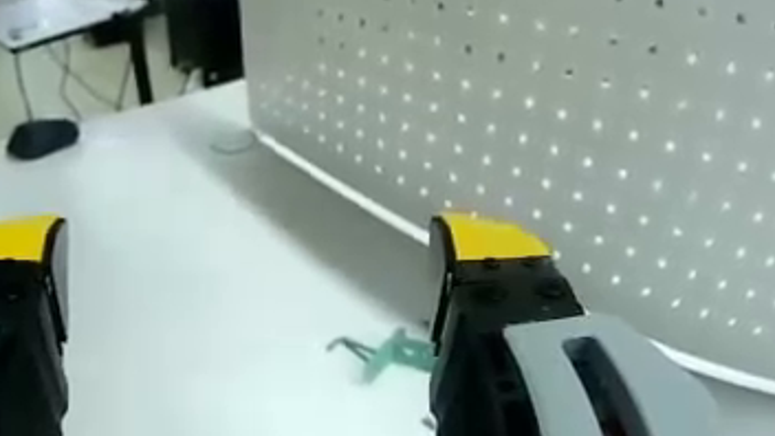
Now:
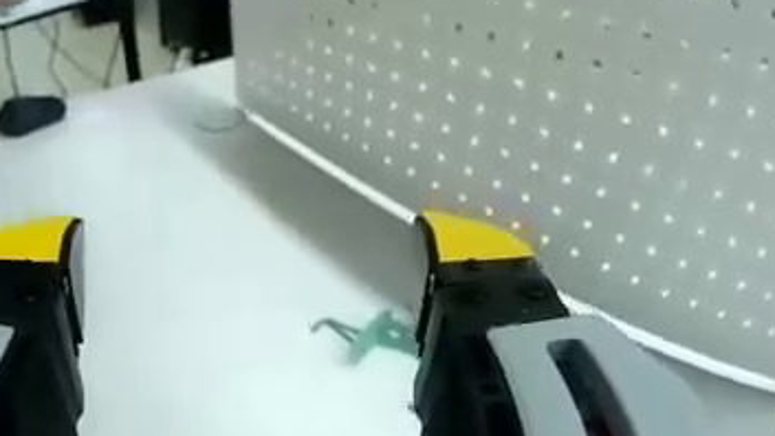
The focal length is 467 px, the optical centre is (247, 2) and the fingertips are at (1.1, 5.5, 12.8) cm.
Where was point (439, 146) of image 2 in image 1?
[451, 166]
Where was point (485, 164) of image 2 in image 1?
[497, 182]
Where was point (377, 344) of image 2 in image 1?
[391, 362]
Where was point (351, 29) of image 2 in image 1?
[362, 52]
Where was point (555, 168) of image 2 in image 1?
[566, 185]
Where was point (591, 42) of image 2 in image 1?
[599, 61]
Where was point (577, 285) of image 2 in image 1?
[589, 298]
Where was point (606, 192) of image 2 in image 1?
[616, 208]
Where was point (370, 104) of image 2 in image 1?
[383, 125]
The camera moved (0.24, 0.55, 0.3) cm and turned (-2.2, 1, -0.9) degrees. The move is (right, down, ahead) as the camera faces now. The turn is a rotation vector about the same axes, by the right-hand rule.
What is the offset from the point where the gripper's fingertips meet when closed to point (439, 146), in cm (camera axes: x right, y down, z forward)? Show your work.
Same point in image 1: (451, 166)
Lens distortion: too large to triangulate
Depth ≈ 31.5 cm
Right of the camera ≈ 14.3 cm
Down from the camera ≈ 10.7 cm
Offset = (right, down, depth) - fingertips = (14.3, 10.7, 31.5) - (1.1, 5.5, 12.8) = (13.2, 5.2, 18.7) cm
Between the fingers? no
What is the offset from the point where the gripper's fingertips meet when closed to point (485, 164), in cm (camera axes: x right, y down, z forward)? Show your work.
Same point in image 1: (497, 182)
Lens distortion: too large to triangulate
Depth ≈ 28.1 cm
Right of the camera ≈ 16.6 cm
Down from the camera ≈ 11.3 cm
Offset = (right, down, depth) - fingertips = (16.6, 11.3, 28.1) - (1.1, 5.5, 12.8) = (15.5, 5.8, 15.3) cm
Between the fingers? no
